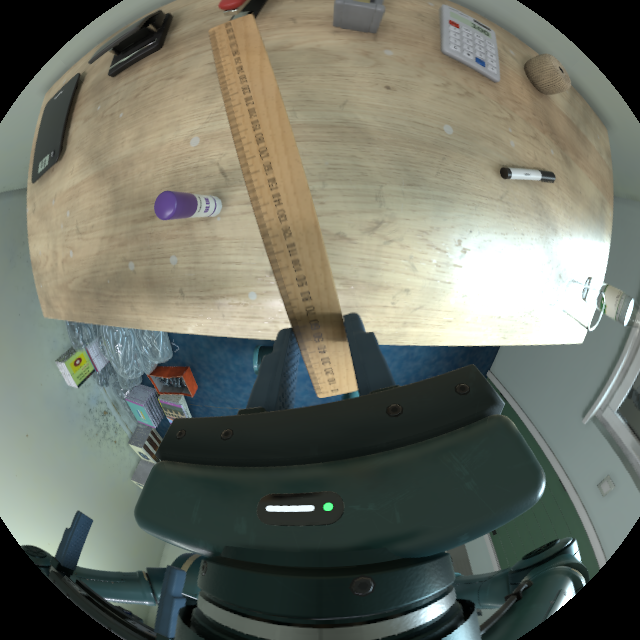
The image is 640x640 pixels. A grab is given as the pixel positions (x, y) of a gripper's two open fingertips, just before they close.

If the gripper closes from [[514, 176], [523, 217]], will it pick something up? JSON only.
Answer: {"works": false, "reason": "finger_hits_object"}

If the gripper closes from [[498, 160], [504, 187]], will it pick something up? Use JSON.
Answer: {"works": false, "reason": "off_balance"}

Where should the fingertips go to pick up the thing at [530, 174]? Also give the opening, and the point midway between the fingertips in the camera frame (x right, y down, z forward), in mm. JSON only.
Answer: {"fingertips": [[525, 162], [530, 187]], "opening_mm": 38, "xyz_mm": [308, -214, 181]}

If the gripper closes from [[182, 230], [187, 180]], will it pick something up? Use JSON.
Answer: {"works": true}

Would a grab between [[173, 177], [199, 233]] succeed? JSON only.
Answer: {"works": true}

